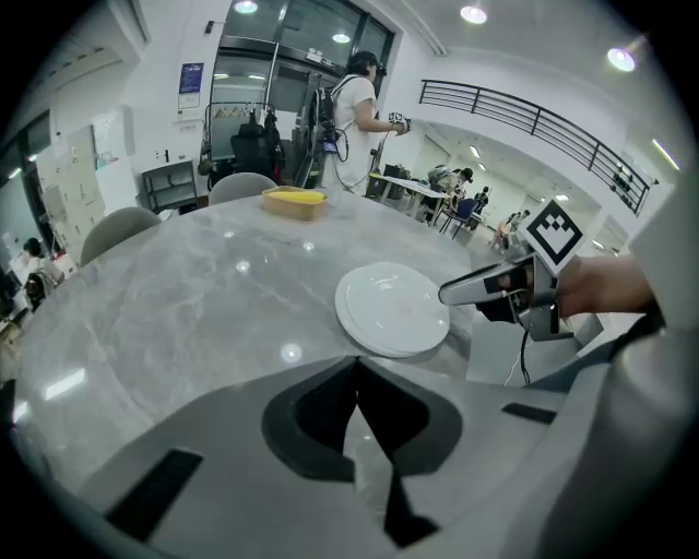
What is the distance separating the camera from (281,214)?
15.43 inches

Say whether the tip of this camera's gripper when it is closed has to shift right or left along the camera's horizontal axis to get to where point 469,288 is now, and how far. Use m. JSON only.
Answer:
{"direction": "right", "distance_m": 0.137}

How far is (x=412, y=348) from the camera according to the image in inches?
7.09

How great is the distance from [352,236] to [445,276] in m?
0.231

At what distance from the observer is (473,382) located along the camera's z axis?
0.164 m

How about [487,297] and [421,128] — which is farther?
[421,128]

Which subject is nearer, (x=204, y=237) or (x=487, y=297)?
(x=487, y=297)

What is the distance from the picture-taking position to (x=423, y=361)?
178 millimetres

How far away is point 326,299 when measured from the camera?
0.226 metres

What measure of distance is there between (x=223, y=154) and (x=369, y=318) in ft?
11.073

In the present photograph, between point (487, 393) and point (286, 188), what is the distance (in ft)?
2.093

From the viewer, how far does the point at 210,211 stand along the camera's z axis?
0.346 meters

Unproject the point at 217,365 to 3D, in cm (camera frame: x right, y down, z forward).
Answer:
(-13.9, 9.1, 12.8)

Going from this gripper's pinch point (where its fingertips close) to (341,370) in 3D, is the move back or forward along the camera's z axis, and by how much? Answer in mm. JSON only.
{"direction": "back", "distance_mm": 25}

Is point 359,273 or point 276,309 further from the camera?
point 359,273

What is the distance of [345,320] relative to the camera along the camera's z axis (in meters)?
0.197

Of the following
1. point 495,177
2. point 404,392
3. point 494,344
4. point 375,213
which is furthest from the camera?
point 495,177

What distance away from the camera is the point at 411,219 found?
23.08 inches

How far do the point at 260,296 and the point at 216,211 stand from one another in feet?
1.156

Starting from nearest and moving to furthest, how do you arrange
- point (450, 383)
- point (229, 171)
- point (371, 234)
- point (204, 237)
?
1. point (450, 383)
2. point (204, 237)
3. point (371, 234)
4. point (229, 171)

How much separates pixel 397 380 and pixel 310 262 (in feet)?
0.781

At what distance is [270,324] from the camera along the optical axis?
7.03 inches

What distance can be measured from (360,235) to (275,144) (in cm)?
281.3

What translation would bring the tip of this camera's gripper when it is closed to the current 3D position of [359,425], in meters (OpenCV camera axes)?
(-0.003, 0.088, 0.014)

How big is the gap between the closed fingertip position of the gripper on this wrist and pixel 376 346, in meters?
0.074

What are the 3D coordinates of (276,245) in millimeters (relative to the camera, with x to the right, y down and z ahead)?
(-148, -60, 295)

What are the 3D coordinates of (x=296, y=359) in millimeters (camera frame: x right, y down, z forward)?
(-60, 88, 157)
